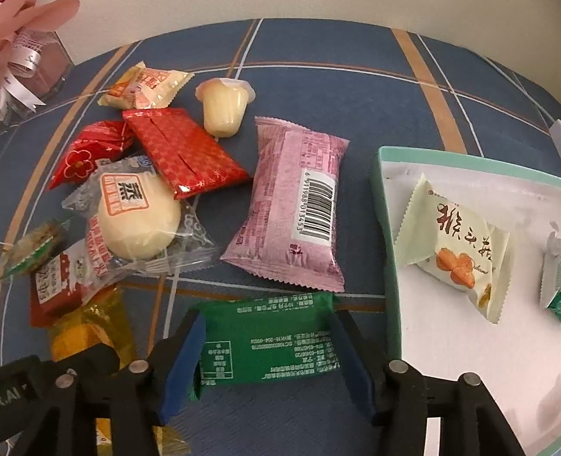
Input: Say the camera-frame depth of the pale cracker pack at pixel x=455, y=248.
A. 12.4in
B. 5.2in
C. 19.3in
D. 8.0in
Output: B. 5.2in
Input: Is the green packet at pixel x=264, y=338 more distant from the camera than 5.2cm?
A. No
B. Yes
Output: B. Yes
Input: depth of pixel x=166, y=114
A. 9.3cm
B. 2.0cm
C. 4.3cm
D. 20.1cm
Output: D. 20.1cm
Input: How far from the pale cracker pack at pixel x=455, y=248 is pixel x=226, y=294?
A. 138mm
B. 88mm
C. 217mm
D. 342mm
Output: A. 138mm
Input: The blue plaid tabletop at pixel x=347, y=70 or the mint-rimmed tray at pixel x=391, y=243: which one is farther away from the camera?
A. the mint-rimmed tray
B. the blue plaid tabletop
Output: B. the blue plaid tabletop
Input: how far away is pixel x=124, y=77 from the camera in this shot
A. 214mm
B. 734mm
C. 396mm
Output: A. 214mm
